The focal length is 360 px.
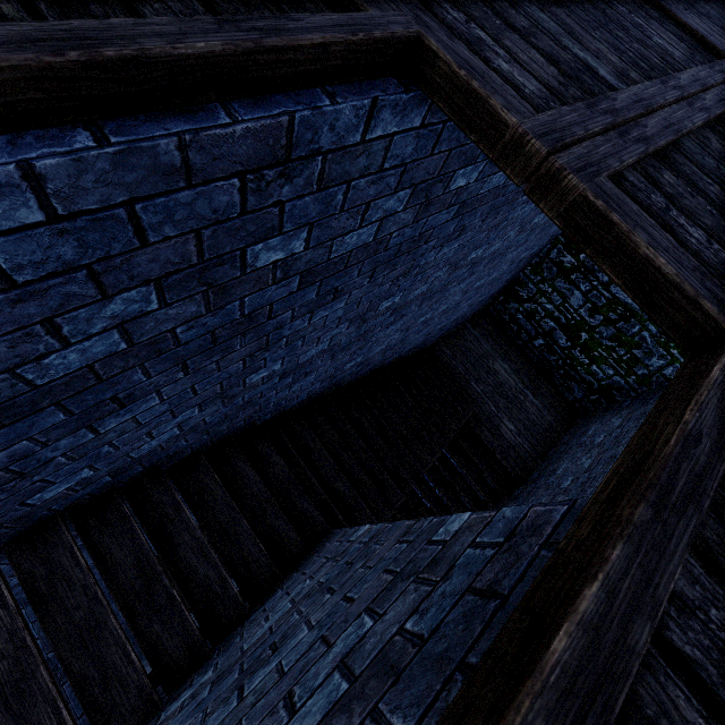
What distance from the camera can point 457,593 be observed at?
1087 millimetres

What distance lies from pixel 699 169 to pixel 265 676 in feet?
9.71

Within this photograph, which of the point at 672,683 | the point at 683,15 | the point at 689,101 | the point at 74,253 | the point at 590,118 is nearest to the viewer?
the point at 672,683

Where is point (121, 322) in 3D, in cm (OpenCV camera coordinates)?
(-98, -16, 148)

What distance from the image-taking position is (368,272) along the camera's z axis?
9.00ft

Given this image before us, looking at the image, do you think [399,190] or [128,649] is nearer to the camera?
[399,190]

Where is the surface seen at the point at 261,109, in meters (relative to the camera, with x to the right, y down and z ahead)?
(-0.32, -0.80, 1.15)

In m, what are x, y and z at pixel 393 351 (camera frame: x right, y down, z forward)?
(0.56, -0.19, 6.56)

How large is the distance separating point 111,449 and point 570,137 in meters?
2.97

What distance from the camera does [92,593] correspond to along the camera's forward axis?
251cm

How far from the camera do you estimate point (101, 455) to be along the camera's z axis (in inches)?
92.7

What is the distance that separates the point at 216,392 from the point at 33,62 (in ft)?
7.15

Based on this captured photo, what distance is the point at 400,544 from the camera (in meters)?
1.89

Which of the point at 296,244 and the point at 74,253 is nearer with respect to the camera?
the point at 74,253

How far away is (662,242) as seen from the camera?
3.91 feet

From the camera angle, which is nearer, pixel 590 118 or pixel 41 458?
pixel 590 118

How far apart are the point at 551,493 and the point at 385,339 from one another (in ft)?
16.4

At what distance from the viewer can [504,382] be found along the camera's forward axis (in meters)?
9.79

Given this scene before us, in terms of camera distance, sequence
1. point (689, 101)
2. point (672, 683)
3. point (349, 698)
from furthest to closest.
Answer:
point (689, 101) > point (349, 698) > point (672, 683)

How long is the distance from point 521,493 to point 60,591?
822 cm

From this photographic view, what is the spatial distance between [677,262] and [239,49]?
1479mm

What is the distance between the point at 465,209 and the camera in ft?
9.72

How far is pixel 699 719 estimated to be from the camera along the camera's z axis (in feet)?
2.00
